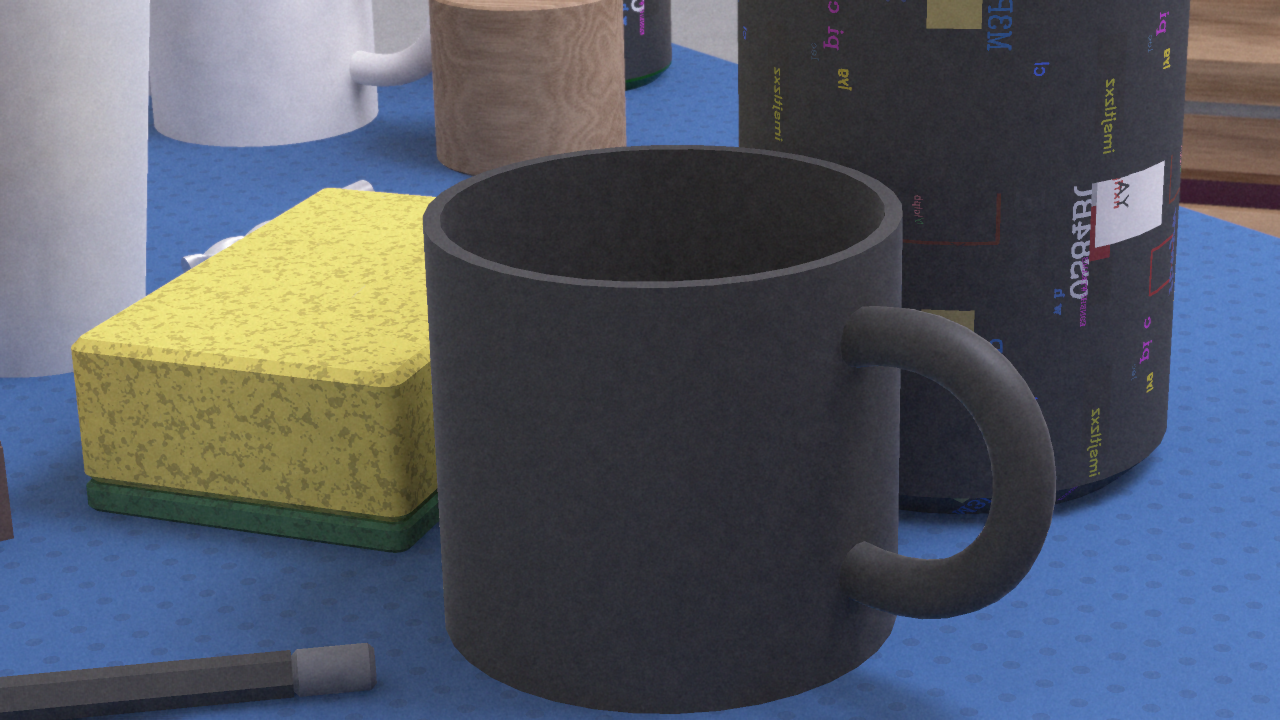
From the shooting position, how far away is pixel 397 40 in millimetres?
3850

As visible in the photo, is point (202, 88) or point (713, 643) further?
point (202, 88)

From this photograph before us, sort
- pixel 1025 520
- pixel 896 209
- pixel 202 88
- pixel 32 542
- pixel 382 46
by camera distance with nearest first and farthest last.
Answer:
pixel 1025 520
pixel 896 209
pixel 32 542
pixel 202 88
pixel 382 46

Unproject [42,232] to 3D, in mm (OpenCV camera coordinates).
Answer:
(-133, -28, 559)

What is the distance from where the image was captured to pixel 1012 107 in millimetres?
455

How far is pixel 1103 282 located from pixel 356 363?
14.2 cm

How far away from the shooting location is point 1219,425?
0.53 meters

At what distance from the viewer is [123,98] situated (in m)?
0.56

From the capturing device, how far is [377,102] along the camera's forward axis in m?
0.79

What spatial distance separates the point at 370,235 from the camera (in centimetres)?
54.7

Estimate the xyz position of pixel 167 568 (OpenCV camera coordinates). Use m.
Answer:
(-0.090, 0.040, 0.475)

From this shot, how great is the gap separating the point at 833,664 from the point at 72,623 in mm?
139

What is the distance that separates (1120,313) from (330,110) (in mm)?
342

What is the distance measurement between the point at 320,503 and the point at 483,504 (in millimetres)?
70

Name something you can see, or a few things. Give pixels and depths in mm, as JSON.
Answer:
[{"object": "sponge", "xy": [275, 383], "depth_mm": 474}]

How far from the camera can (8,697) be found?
1.362 ft

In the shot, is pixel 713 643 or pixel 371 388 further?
pixel 371 388

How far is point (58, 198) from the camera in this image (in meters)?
0.56
